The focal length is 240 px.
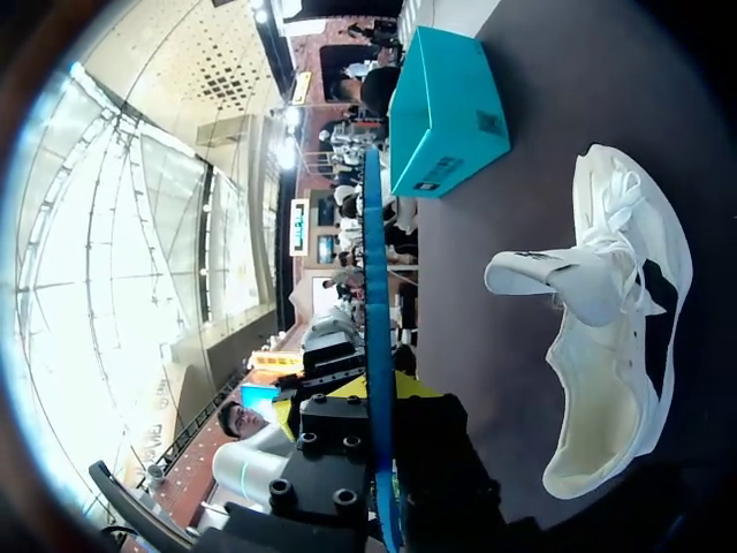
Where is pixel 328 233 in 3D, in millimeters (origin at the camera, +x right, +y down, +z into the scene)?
(-1531, -1359, 6360)

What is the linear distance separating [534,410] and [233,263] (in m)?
6.88

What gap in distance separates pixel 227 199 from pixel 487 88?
6.64m

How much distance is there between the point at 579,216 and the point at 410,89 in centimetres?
58.3

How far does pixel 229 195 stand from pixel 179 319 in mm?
3359

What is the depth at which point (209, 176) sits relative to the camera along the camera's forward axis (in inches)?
180.83

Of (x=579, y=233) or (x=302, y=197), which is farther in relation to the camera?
(x=302, y=197)

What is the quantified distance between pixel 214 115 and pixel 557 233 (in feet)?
23.45

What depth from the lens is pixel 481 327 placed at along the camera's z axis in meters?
0.45

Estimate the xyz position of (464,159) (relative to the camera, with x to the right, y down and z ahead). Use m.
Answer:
(0.142, -0.221, 0.377)

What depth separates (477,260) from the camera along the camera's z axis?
1.517ft

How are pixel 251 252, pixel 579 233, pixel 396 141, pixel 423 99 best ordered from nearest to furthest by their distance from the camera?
pixel 579 233 → pixel 423 99 → pixel 396 141 → pixel 251 252

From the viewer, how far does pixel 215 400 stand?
4050 millimetres

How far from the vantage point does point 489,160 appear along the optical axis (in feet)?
1.19

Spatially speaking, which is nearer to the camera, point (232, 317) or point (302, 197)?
point (232, 317)

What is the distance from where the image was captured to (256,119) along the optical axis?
15.163ft

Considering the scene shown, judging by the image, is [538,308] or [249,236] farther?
[249,236]

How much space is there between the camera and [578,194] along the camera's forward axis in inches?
5.96

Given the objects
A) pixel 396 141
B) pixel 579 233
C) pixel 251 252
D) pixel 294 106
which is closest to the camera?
pixel 579 233

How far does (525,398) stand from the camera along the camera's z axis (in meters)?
0.29

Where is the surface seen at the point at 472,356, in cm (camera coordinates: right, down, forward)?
(18.7, 15.7, 48.0)

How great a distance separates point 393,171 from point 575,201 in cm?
56.0

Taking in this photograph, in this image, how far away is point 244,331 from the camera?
5.71 meters
